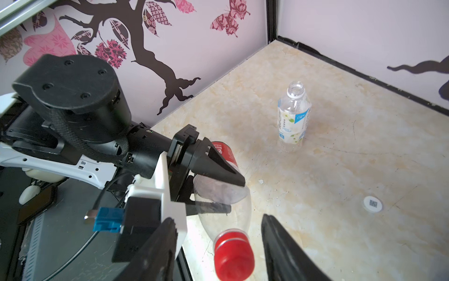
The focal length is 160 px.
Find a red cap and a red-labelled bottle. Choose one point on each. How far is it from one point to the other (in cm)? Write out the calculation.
Red cap: at (234, 256), depth ≈ 11.6 cm
Red-labelled bottle: at (228, 238), depth ≈ 12.7 cm
Difference across the image ≈ 0.7 cm
Depth difference = 12.7 - 11.6 = 1.1 cm
Total distance = sqrt(difference across the image^2 + depth difference^2) = sqrt(0.7^2 + 1.1^2) = 1.3 cm
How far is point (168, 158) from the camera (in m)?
0.175
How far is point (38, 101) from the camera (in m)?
0.122
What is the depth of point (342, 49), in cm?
54.4
